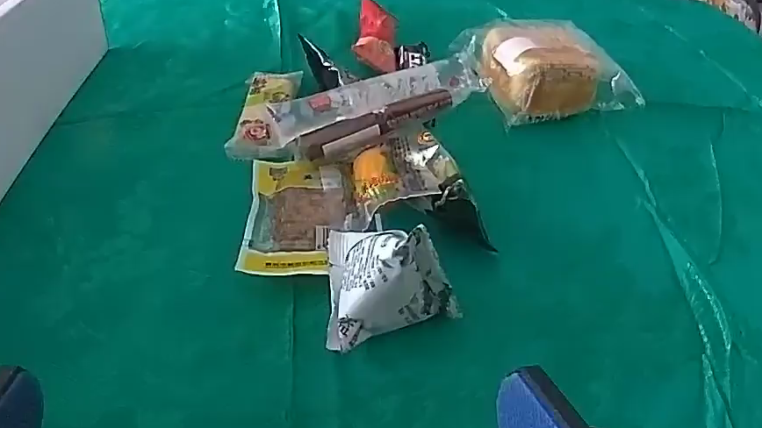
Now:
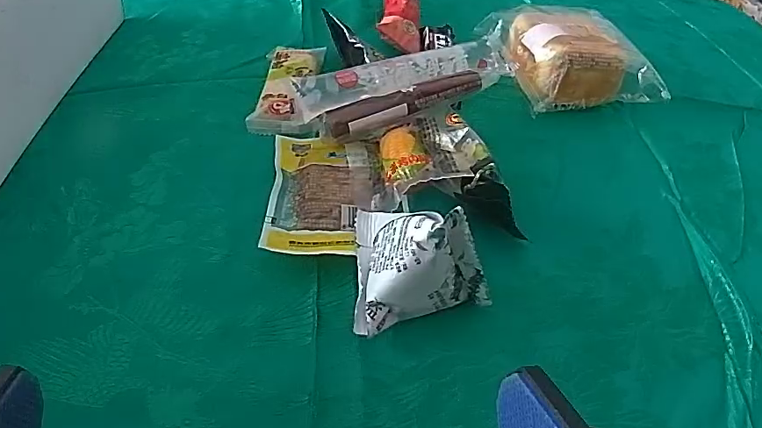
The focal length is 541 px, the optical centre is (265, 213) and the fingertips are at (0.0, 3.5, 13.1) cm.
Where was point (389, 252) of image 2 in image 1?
[358, 271]
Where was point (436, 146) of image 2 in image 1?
[407, 165]
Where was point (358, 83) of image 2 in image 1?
[331, 106]
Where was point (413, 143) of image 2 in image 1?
[384, 163]
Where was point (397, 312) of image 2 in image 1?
[368, 328]
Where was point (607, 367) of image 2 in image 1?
[581, 375]
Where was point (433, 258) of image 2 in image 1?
[399, 274]
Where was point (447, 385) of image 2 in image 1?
[420, 398]
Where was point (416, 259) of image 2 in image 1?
[383, 276]
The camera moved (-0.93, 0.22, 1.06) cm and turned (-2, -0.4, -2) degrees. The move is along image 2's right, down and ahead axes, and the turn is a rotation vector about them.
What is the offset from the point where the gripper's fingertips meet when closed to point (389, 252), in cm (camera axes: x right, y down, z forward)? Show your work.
In image 1: (358, 271)
Lens distortion: small
Corrected for the turn = (358, 271) rotated by (2, 0.4, 2) degrees = (360, 255)
Parallax in x = 360 - 389 = -29 px
Pixels from centre = 360 - 265 = 95 px
Depth = (focal length * move right - pixels from centre * move ahead) / parallax = (541 * (-0.93) - 95 * 1.06) / (-29) = (-503.13 - 100.7) / (-29) = -603.83 / (-29) = 20.8 cm
Right of the camera: about 4.9 cm
Down from the camera: about 1.6 cm
Offset = (right, down, depth) - fingertips = (4.9, 1.6, 20.8) - (0.0, 3.5, 13.1) = (4.9, -1.9, 7.7) cm
Between the fingers? no
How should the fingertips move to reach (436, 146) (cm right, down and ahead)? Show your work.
In image 1: (407, 165)
Lens distortion: too large to triangulate
Depth: about 25.7 cm
Right of the camera: about 8.5 cm
Down from the camera: about -3.3 cm
Offset = (right, down, depth) - fingertips = (8.5, -3.3, 25.7) - (0.0, 3.5, 13.1) = (8.5, -6.8, 12.6) cm
Between the fingers? no
